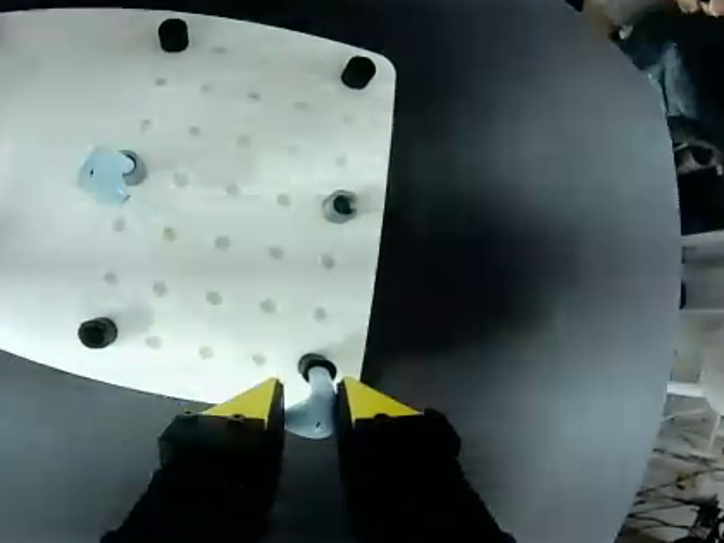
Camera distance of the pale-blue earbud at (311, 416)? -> approx. 96 millimeters
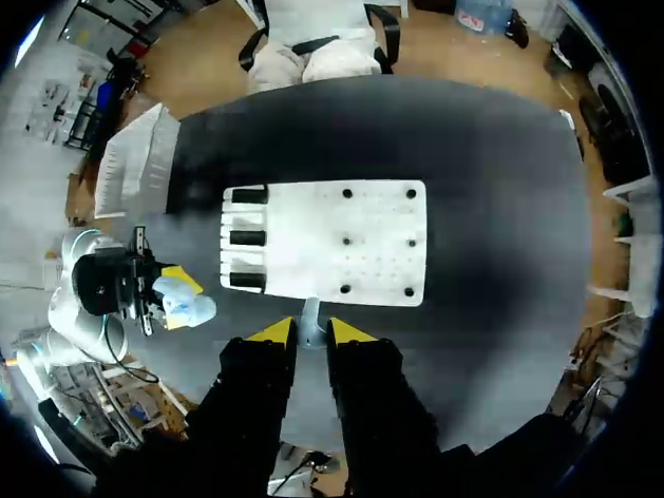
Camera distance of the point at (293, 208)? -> approx. 296 millimeters
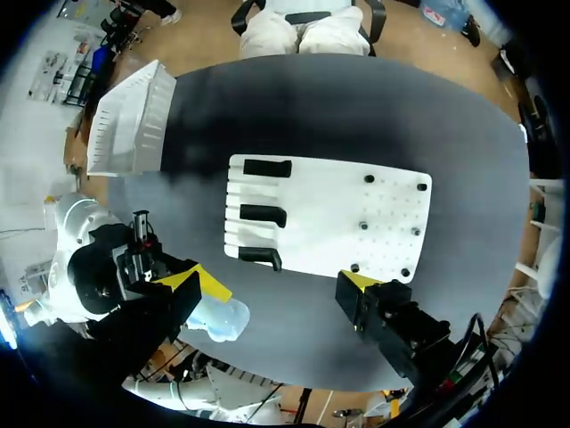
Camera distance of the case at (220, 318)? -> approx. 111 millimeters
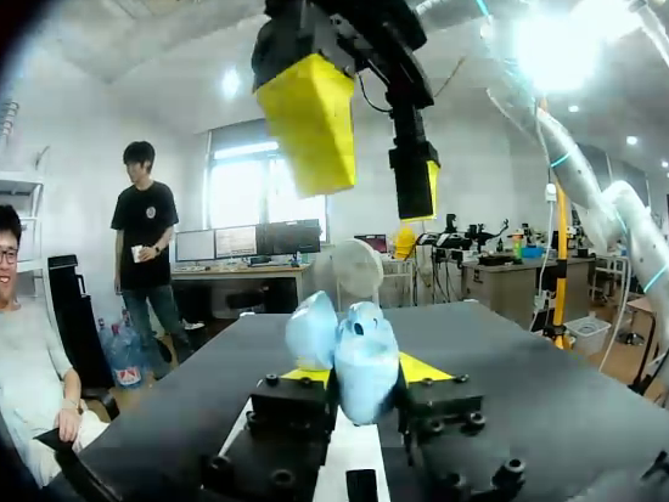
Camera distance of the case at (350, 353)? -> approx. 92 millimeters
